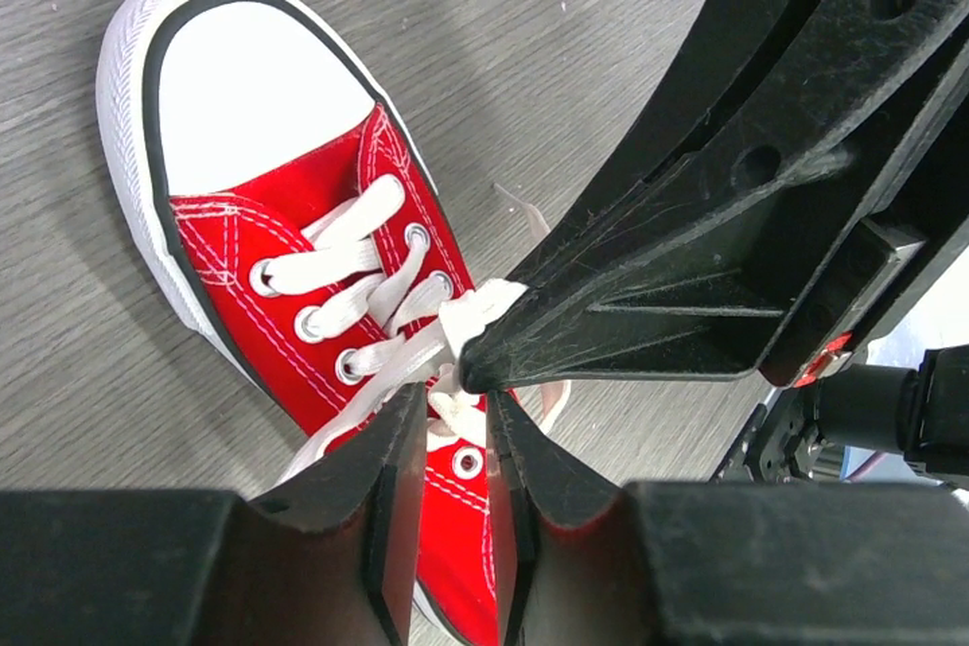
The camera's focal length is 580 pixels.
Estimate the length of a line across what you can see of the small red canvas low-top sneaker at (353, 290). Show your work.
Actual size ~ 7.8 cm
Endpoints: (242, 371), (447, 223)
Size in the image = sqrt((447 - 242)**2 + (371 - 223)**2) = 253 px
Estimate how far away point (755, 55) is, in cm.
11.4
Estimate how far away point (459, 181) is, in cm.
24.0
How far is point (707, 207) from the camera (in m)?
0.116
